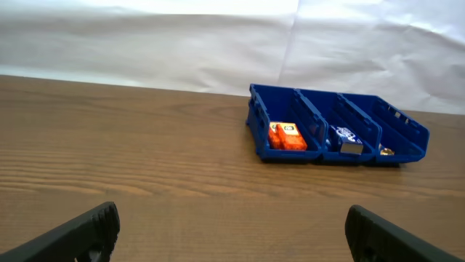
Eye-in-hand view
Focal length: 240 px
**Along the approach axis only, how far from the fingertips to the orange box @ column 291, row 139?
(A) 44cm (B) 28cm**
(B) 28cm

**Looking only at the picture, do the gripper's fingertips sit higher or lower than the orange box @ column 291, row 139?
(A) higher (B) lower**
(B) lower

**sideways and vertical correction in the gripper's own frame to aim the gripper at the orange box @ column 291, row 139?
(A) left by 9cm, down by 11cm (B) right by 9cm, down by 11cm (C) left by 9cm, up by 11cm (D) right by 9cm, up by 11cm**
(B) right by 9cm, down by 11cm

